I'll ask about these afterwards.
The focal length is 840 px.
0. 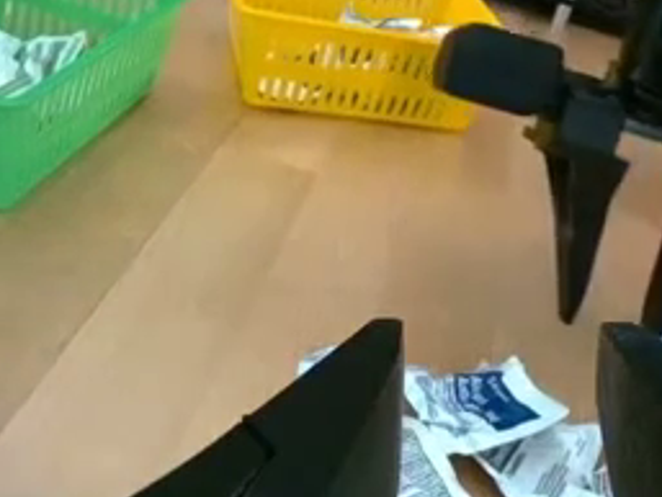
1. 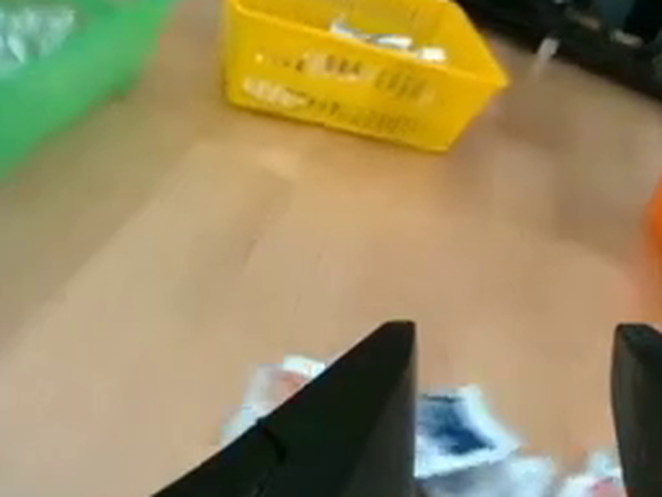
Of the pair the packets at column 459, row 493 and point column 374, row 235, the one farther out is point column 374, row 235.
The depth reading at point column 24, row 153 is 34.6 cm.
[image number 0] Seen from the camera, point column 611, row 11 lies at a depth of 67.1 cm.
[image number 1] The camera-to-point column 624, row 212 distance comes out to 50.0 cm.
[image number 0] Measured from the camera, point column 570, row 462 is 27.6 cm away.
